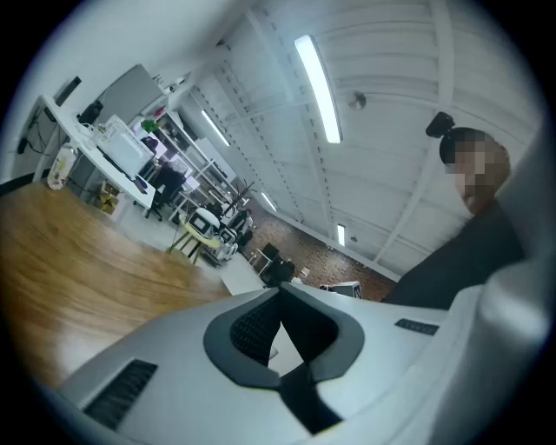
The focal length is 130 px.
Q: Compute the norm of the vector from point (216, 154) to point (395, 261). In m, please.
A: About 7.058 m, straight-line.
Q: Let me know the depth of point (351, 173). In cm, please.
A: Roughly 210.0 cm from the viewpoint.
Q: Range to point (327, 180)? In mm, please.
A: Estimated at 2664 mm.
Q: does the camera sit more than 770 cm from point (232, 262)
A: No.
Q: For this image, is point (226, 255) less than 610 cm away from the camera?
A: Yes.
